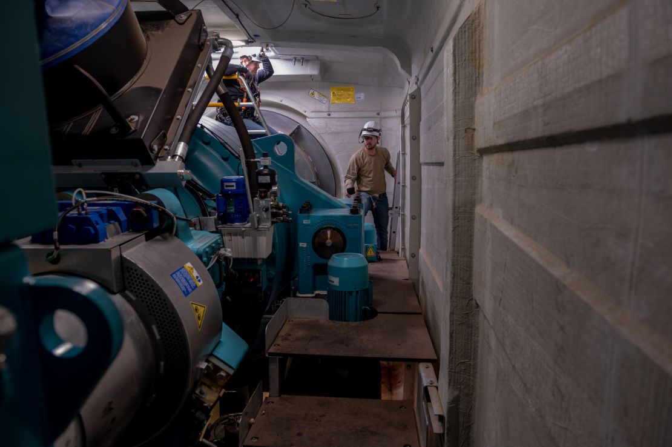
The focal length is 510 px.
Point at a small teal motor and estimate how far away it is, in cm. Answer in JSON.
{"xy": [349, 288], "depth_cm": 418.5}
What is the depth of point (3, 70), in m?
1.259
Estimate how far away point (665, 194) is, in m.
1.422
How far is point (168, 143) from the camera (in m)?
3.655
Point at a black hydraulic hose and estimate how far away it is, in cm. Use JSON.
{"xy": [238, 128], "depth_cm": 432.2}
